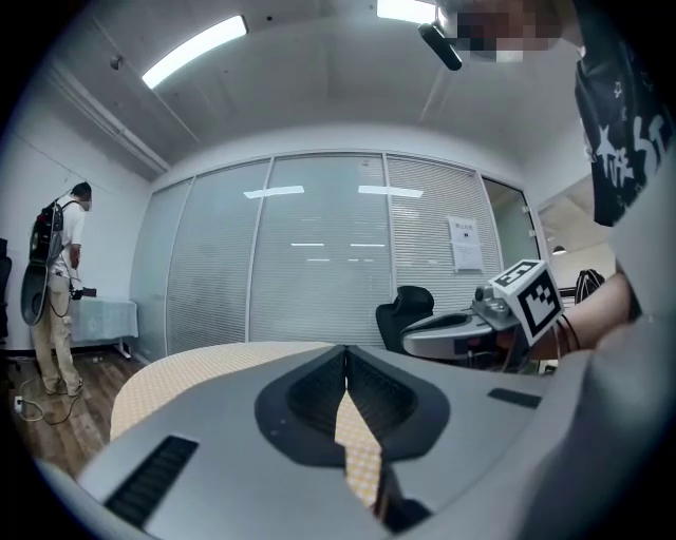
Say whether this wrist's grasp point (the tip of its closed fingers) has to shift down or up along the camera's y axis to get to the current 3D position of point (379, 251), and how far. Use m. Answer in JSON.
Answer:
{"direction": "up", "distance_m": 0.180}

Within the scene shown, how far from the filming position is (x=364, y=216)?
1.200 m

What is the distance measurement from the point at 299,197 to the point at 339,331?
110.4 centimetres

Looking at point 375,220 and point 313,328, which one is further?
point 375,220

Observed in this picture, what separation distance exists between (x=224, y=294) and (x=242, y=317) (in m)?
0.254

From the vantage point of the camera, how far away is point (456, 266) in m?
1.117

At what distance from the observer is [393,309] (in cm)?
85.6

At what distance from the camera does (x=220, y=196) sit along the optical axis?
1.287 metres

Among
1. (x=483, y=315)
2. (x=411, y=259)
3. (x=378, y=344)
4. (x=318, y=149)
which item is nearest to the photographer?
(x=483, y=315)

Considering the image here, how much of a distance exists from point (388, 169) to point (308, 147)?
80.6cm

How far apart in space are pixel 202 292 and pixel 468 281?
225.4 centimetres

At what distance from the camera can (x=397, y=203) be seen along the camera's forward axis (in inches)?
47.91

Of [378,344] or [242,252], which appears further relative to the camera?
[242,252]

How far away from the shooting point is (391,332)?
0.793 meters

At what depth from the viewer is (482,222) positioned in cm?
118.0

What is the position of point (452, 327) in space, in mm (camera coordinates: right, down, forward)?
(134, 70, 160)

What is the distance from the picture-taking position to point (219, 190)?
1.303 m

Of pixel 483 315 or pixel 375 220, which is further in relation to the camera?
pixel 375 220

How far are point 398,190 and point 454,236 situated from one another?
24.32 inches

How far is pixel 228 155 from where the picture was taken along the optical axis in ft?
4.496

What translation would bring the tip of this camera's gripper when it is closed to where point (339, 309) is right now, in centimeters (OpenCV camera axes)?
(-1.1, 23.2, 97.5)

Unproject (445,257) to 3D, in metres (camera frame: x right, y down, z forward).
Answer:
(0.837, -0.086, 1.134)

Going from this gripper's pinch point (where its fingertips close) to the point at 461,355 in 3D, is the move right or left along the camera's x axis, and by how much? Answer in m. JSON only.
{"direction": "right", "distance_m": 0.124}

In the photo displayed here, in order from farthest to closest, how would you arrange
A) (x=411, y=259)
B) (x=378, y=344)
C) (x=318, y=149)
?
(x=318, y=149) → (x=411, y=259) → (x=378, y=344)

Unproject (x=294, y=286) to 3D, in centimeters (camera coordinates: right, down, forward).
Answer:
(-33.2, 12.9, 112.1)

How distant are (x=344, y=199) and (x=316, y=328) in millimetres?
1015

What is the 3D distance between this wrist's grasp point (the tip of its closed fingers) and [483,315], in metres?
0.179
